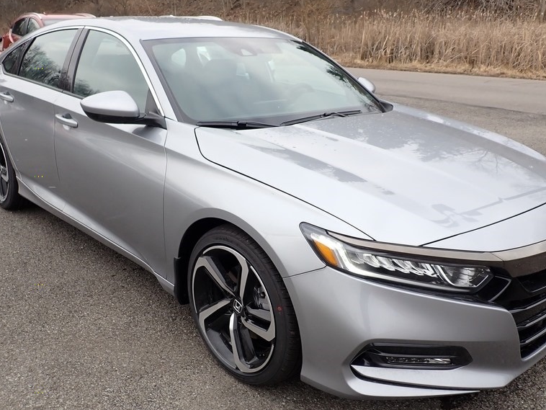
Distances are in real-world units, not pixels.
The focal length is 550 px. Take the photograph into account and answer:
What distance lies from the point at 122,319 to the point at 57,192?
1186 mm

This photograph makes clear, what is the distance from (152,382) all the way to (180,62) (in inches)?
70.6

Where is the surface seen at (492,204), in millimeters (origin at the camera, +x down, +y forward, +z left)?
(-3, 2267, -893)

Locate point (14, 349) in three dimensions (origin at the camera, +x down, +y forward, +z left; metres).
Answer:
(0.75, 2.81, 1.33)

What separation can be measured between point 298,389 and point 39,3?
5144cm

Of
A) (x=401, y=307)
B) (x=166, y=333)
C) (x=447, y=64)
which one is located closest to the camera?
(x=401, y=307)

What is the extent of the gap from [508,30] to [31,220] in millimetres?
13103

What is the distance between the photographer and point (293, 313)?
2217 millimetres

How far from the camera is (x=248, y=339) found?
8.35ft

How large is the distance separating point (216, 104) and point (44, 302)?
5.19 ft

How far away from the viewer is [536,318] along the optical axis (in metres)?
2.23

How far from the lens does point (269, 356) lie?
2387mm

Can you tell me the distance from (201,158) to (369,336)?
1.17m

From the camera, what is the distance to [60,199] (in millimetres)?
3780

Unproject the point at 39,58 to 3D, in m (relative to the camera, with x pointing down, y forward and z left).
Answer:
(-1.14, 4.21, 1.80)

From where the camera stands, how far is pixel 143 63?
3.15 m

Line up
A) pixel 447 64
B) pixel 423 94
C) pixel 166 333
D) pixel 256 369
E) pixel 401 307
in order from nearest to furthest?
pixel 401 307 < pixel 256 369 < pixel 166 333 < pixel 423 94 < pixel 447 64

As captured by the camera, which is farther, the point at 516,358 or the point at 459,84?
the point at 459,84

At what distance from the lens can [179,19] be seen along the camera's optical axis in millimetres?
3955

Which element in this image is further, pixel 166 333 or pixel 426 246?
pixel 166 333

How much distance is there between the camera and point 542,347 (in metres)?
2.28

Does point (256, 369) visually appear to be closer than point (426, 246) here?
No

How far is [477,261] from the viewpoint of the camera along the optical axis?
201cm
